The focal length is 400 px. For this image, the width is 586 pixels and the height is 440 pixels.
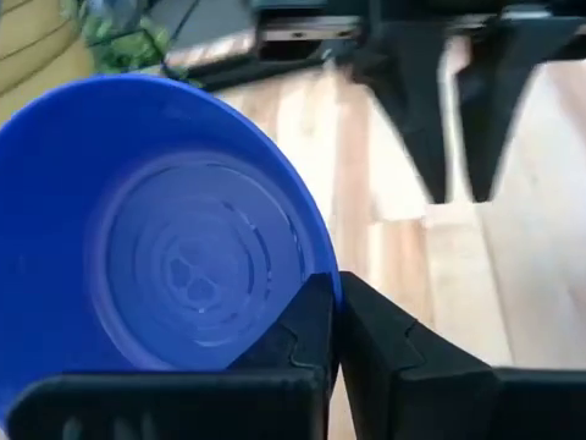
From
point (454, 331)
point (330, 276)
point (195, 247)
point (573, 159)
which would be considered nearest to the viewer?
point (330, 276)

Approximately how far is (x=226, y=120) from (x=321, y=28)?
0.085 m

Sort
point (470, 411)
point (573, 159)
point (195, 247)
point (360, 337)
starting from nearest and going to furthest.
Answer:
1. point (470, 411)
2. point (360, 337)
3. point (195, 247)
4. point (573, 159)

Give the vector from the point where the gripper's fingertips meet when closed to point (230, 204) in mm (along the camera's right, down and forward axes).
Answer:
(-34, -26, 32)

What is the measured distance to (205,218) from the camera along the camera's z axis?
14.4 centimetres

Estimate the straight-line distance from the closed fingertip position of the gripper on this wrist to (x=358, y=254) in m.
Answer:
0.241

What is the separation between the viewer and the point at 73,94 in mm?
114

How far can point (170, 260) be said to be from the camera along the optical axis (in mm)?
147

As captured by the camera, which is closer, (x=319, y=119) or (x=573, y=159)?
(x=573, y=159)

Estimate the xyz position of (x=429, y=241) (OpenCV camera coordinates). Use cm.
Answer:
(11.5, 1.8, 33.1)

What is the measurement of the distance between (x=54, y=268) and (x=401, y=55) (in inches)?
6.48

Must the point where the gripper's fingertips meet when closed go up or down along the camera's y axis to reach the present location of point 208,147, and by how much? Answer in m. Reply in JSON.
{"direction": "up", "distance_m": 0.045}

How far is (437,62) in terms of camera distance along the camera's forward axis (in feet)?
0.588

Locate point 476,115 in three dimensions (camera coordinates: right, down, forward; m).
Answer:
(0.087, -0.049, 0.185)

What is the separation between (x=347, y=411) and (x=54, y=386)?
0.867 ft

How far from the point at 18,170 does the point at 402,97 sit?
0.154m

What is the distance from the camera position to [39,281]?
138 mm

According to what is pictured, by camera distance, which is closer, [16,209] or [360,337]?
[360,337]

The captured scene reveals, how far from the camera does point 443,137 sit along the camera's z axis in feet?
0.616

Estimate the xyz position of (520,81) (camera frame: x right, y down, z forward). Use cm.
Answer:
(10.5, -6.4, 17.9)

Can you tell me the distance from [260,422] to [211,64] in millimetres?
711

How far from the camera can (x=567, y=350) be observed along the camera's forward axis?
0.247 m

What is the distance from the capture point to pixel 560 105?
0.381 m

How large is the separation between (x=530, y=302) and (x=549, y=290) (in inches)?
0.67

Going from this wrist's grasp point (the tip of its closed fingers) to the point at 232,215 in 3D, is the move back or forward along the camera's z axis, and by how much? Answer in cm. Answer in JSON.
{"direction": "forward", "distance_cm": 3.2}

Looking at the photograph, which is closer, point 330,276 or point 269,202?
point 330,276

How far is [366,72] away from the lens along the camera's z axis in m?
0.183
